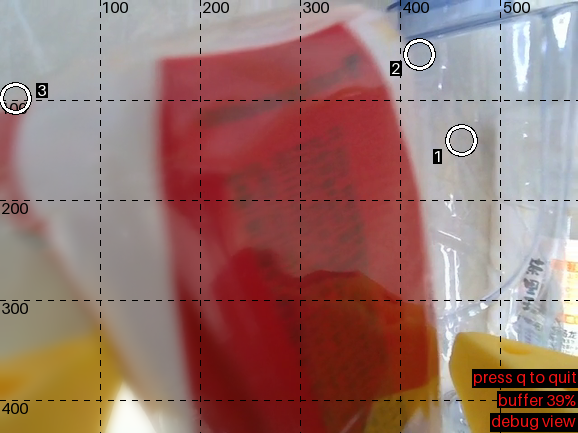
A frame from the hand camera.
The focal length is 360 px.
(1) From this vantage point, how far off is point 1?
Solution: About 5.8 inches
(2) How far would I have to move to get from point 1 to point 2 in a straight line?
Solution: About 1.6 inches
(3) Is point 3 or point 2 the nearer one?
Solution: Point 3
